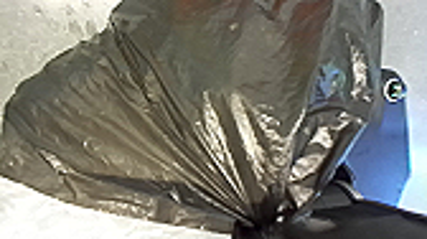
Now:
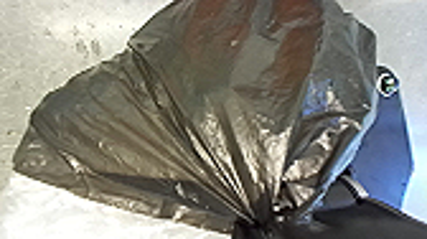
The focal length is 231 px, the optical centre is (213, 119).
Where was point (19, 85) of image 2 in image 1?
[7, 66]
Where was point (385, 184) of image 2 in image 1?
[381, 190]
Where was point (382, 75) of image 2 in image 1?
[390, 80]
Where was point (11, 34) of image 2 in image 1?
out of view
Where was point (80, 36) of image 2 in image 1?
[73, 16]
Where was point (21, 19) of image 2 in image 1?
out of view
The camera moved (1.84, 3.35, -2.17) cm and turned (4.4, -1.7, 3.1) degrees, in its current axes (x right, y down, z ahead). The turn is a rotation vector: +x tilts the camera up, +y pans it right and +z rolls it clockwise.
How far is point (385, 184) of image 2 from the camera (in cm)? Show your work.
Same point in image 1: (381, 190)
Lens distortion: small
With the camera's turn undone = (381, 190) rotated by (-4.4, 1.7, -3.1) degrees = (401, 202)
Shift in y = 202 - 184 = 18 px
Pixels from centre = 202 - 119 = 83 px
Depth = (focal length * move down - pixels from centre * move ahead) / shift = (231 * 3.35 - 83 * (-2.17)) / 18 = (773.85 - (-180.11)) / 18 = 953.96 / 18 = 53.0 cm
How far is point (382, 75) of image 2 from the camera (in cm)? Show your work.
Same point in image 1: (390, 80)
Lens distortion: small
With the camera's turn undone = (390, 80) rotated by (-4.4, 1.7, -3.1) degrees = (397, 88)
Shift in x = 397 - 382 = 15 px
Pixels from centre = 397 - 213 = 184 px
Depth = (focal length * move right - pixels from centre * move ahead) / shift = (231 * 1.84 - 184 * (-2.17)) / 15 = (425.04 - (-399.28)) / 15 = 824.32 / 15 = 55.0 cm
